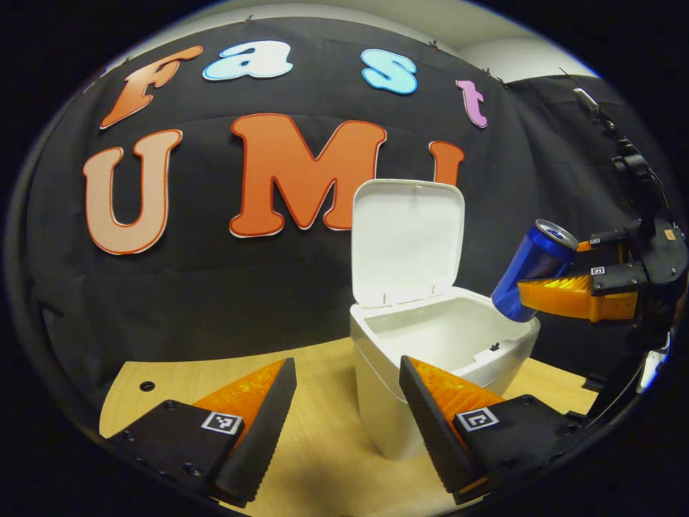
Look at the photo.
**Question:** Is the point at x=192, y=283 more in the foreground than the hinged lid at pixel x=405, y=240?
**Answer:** no

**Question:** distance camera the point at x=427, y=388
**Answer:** 10.0 centimetres

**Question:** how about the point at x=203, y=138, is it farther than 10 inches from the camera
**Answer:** yes

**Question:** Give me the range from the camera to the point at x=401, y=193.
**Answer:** 30.2 centimetres

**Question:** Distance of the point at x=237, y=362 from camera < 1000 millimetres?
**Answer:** yes

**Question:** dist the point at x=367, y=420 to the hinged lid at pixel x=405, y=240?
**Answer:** 35.1 centimetres

